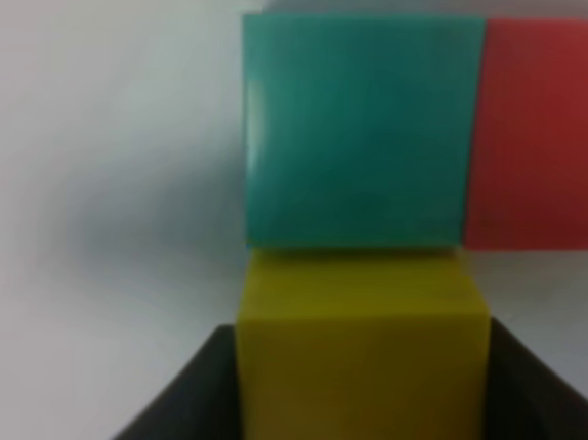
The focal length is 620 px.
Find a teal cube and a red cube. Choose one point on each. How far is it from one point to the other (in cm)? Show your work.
Teal cube: at (359, 133), depth ≈ 11.2 cm
Red cube: at (564, 133), depth ≈ 11.4 cm
Difference in the image plane ≈ 3.7 cm
Depth difference = 11.4 - 11.2 = 0.2 cm
Total distance = sqrt(difference in the image plane^2 + depth difference^2) = sqrt(3.7^2 + 0.2^2) = 3.7 cm
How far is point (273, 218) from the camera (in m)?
0.115
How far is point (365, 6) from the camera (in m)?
0.144
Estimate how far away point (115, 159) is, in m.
0.149
